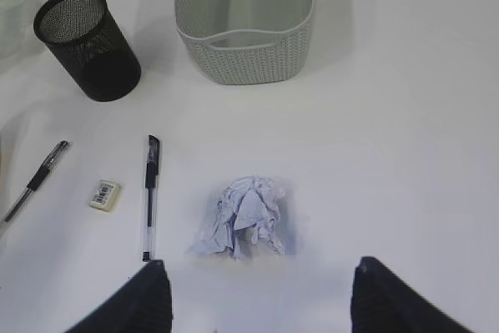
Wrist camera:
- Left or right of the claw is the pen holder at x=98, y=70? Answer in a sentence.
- I'd say left.
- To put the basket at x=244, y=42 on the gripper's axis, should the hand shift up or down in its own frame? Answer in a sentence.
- Go up.
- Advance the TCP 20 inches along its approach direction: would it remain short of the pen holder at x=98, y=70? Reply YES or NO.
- NO
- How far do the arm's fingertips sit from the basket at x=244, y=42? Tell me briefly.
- 13.7 inches.
